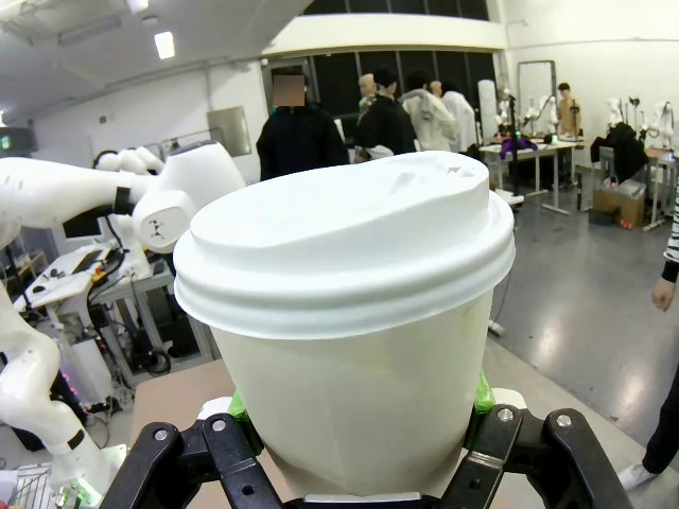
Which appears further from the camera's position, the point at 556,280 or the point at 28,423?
the point at 556,280

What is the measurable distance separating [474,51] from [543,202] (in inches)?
166.69

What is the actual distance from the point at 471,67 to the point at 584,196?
12.924 ft

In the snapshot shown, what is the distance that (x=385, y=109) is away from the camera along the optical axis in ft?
9.46

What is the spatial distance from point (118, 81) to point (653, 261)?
7255 mm

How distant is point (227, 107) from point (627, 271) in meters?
6.02

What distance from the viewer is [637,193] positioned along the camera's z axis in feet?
11.15

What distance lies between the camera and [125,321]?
232.1cm

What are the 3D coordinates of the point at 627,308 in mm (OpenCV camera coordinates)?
(2092, 332, 2249)

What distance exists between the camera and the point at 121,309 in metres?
2.35

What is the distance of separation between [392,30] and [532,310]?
5.83 m

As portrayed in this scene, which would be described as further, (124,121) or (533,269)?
(124,121)

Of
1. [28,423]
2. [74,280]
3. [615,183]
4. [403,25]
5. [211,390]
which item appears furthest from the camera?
[403,25]

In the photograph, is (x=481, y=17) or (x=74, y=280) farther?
(x=481, y=17)

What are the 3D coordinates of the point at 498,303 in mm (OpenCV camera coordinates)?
(1168, 306, 2685)

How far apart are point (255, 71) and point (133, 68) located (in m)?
2.20

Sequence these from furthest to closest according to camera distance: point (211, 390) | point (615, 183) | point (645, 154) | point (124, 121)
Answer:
1. point (124, 121)
2. point (615, 183)
3. point (645, 154)
4. point (211, 390)

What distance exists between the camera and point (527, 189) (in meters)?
5.00

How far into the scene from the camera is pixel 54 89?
3.66m

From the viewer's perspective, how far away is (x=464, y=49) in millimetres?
6802

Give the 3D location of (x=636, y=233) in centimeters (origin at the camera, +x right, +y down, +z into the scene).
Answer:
(322.4, -31.1, 332.6)

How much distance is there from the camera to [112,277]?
2.05 m

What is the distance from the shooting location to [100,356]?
201.1cm
